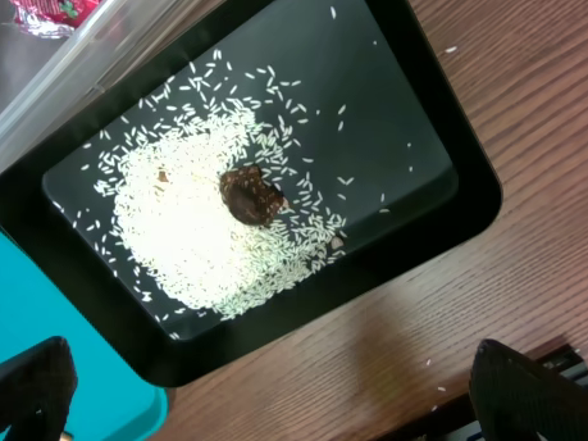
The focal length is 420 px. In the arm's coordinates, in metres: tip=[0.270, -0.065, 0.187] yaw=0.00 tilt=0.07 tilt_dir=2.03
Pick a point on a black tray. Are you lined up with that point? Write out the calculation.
Black tray: at (443, 198)
Spot straight below the gripper: (282, 158)
Offset right in the picture ≈ 0.109 m
Offset up in the picture ≈ -0.024 m
Picture right, in the arm's axes = (cos(yaw), sin(yaw)) = (cos(0.00), sin(0.00)) = (1.000, 0.000)
Picture up, in the arm's axes = (-sin(yaw), cos(yaw)) = (0.000, 1.000)
Move = offset right × picture right + offset up × picture up = 0.109 × (1.000, 0.000) + (-0.024) × (0.000, 1.000) = (0.109, -0.024) m
New position = tip + move = (0.270, -0.065) + (0.109, -0.024) = (0.379, -0.089) m
Length of the move = √(0.109² + (-0.024)²) = 0.112 m
Lined up (within 0.02 m)? 0.112 ≥ 0.02, so no
